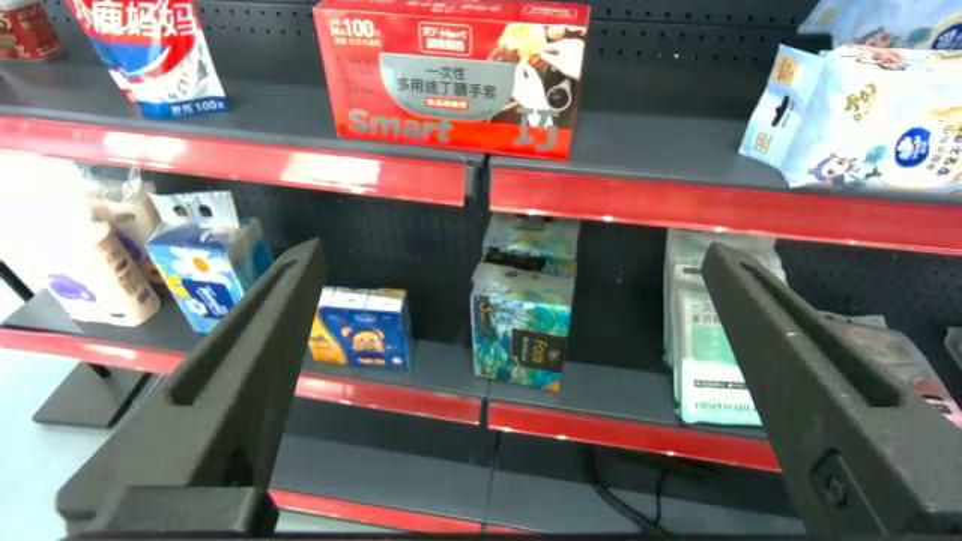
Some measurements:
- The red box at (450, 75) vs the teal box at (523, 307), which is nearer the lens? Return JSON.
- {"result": "red box"}
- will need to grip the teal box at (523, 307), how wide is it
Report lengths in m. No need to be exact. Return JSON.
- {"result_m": 0.13}
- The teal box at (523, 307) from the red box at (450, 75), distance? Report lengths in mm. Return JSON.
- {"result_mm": 300}
